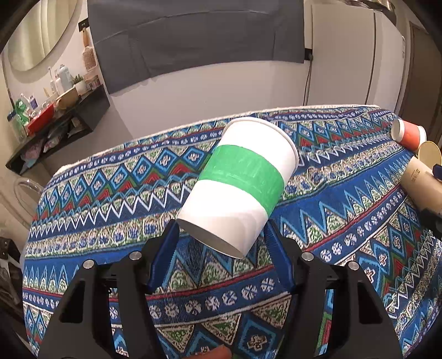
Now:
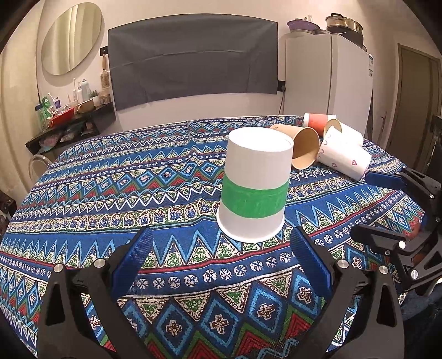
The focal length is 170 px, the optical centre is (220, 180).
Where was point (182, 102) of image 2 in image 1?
[195, 73]
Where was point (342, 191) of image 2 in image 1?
out of view
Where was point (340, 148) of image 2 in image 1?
out of view
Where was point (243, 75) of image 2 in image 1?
[268, 41]
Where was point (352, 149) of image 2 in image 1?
out of view
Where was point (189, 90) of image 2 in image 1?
[203, 58]
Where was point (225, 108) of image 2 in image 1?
[248, 79]
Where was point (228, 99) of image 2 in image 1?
[251, 68]
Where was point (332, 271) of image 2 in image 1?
on the gripper
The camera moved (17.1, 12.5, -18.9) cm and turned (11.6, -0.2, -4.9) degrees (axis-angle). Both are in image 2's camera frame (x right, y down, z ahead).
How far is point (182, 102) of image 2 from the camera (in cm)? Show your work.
Same point in image 1: (195, 73)
Lens distortion: too large to triangulate
Depth by eye ≈ 102.4 cm
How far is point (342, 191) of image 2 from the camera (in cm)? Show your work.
Same point in image 1: out of view, so can't triangulate
Depth by eye ≈ 21.1 cm
